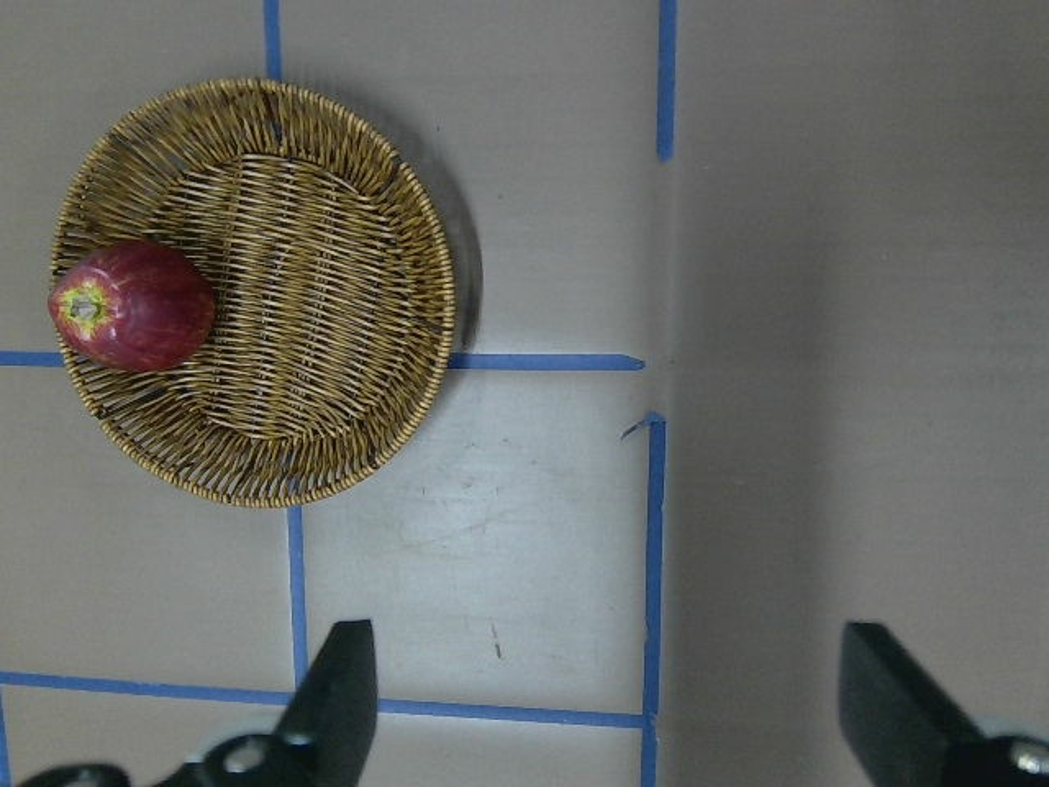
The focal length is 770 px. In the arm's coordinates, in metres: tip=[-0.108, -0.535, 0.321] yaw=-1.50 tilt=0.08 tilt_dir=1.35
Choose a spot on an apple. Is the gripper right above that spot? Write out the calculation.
Apple: at (133, 307)
Going straight down, the gripper lands at: (607, 360)
Offset right in the picture ≈ -0.257 m
Offset up in the picture ≈ 0.040 m
Picture right, in the arm's axes = (cos(yaw), sin(yaw)) = (cos(-1.50), sin(-1.50)) = (0.071, -0.997)
Picture up, in the arm's axes = (-sin(yaw), cos(yaw)) = (0.997, 0.071)
Move = offset right * picture right + offset up * picture up = -0.257 * (0.071, -0.997) + 0.040 * (0.997, 0.071) = (0.022, 0.259) m
Target = tip + move = (-0.108, -0.535) + (0.022, 0.259) = (-0.086, -0.276) m
Distance to move = sqrt(0.022^2 + 0.259^2) = 0.260 m
Lined up (within 0.02 m)? 0.260 >= 0.02, so no
